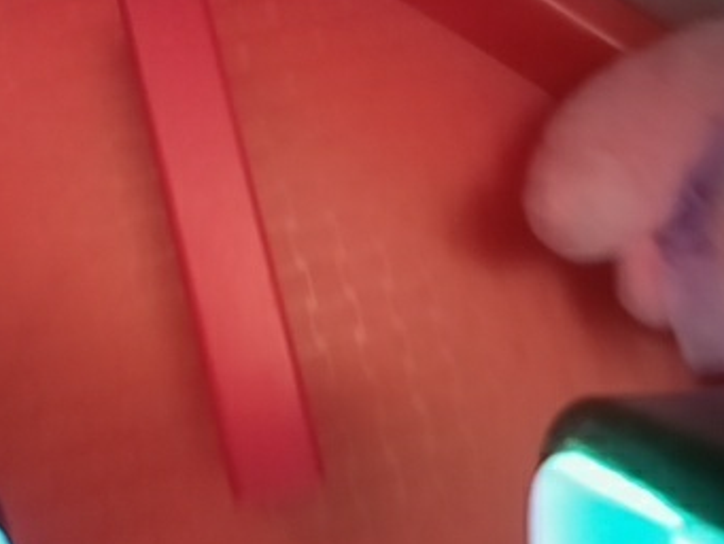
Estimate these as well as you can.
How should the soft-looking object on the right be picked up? Grip it gently around its body so that it isn't squashed or pulled out of shape.
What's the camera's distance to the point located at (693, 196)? 0.132 metres.
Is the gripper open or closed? It's not possible to tell, because the gripper's jaws can't be clearly made out in this view.
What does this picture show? It is a blurry close-up of a reddish-orange surface with a long red strip on it, a soft-looking pink and purple object at the right, and a dark object with a glowing teal face in the lower right corner.
